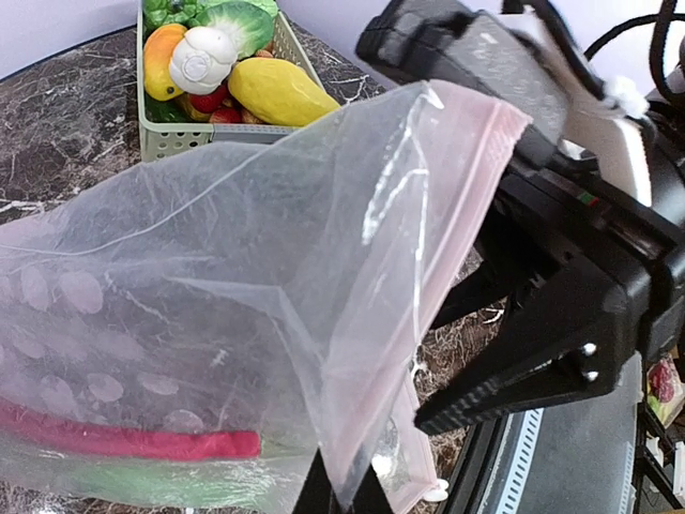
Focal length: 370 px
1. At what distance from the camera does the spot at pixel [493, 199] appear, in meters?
It's 0.139 meters away.
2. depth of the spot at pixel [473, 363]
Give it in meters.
Its depth is about 0.109 meters.
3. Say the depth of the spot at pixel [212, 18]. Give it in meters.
It's about 0.303 meters away.
